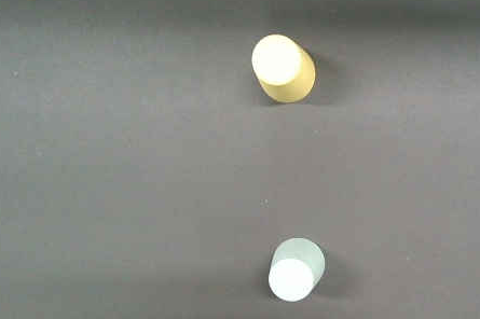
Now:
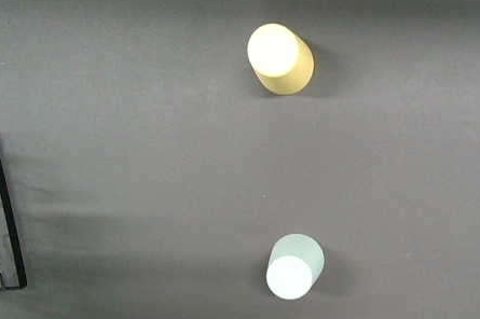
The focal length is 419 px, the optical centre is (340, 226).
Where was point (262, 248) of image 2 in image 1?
[264, 251]
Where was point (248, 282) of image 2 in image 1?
[250, 284]
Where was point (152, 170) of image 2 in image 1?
[158, 176]
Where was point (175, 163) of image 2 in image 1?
[180, 168]
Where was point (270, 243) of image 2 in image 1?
[272, 246]
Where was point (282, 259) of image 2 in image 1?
[284, 261]
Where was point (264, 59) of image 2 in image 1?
[268, 69]
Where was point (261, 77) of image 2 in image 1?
[265, 85]
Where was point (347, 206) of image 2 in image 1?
[348, 211]
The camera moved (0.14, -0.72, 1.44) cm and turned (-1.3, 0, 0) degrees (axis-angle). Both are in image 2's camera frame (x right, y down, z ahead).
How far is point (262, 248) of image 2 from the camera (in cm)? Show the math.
In image 1: (264, 251)
Lens distortion: small
Without the rotation = (264, 251) rotated by (1.3, 0, 0) degrees = (264, 241)
Parallax in y = 241 - 248 = -7 px, too small to triangulate
Depth ≈ 59.3 cm
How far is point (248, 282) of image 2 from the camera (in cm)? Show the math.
In image 1: (250, 284)
Lens distortion: small
Without the rotation = (250, 284) rotated by (1.3, 0, 0) degrees = (250, 274)
Parallax in y = 274 - 282 = -8 px, too small to triangulate
Depth ≈ 60.3 cm
